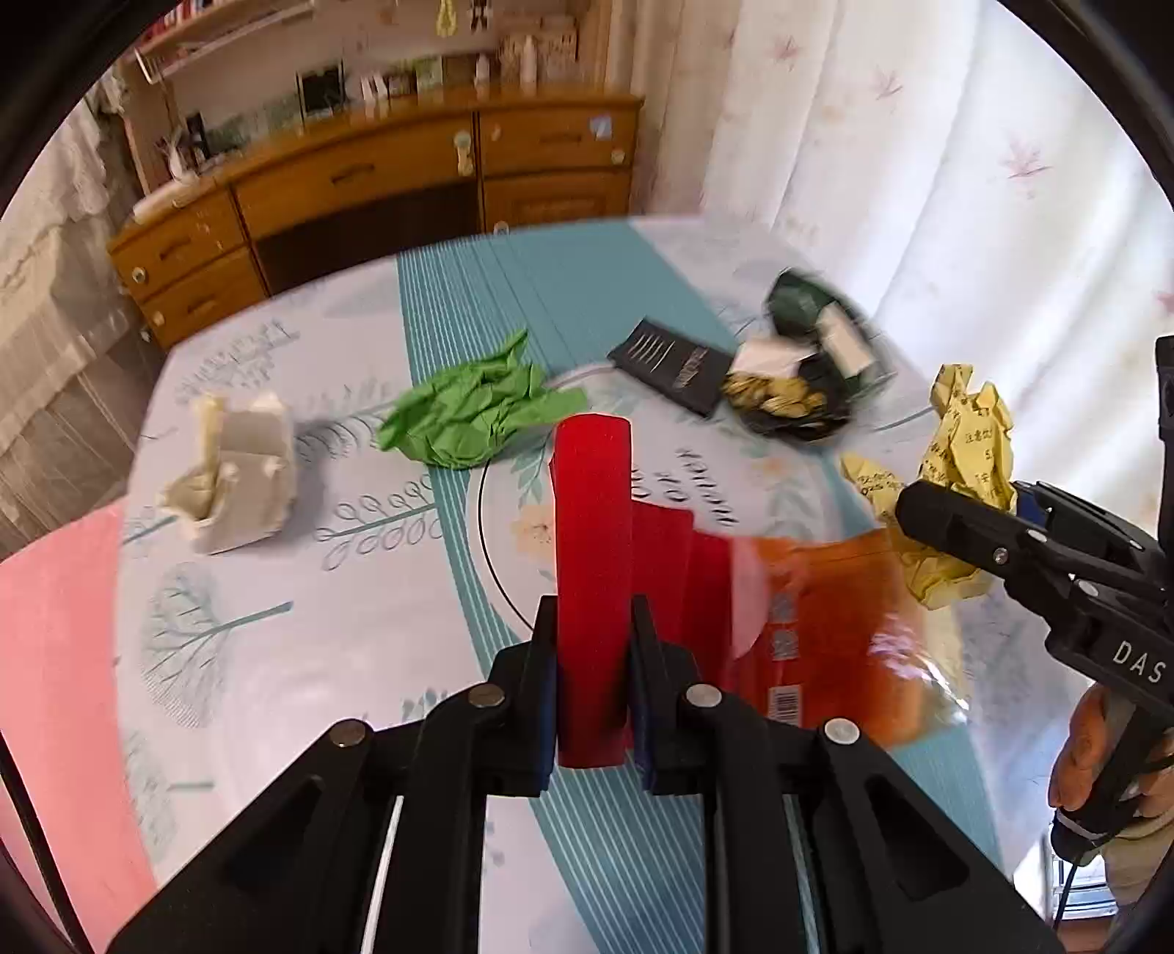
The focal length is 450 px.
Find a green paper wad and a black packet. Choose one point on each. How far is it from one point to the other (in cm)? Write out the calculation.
Green paper wad: at (470, 412), depth ~ 20.7 cm
Black packet: at (672, 364), depth ~ 27.1 cm
Offset across the image ~ 11.7 cm
Depth offset = 27.1 - 20.7 = 6.4 cm
Total distance = sqrt(offset across the image**2 + depth offset**2) = sqrt(11.7**2 + 6.4**2) = 13.3 cm
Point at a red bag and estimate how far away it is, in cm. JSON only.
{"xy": [593, 558], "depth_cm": 10.5}
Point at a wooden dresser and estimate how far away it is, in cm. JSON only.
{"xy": [382, 184], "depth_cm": 64.8}
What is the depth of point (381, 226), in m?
0.722
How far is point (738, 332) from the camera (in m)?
0.309
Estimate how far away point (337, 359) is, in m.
0.273
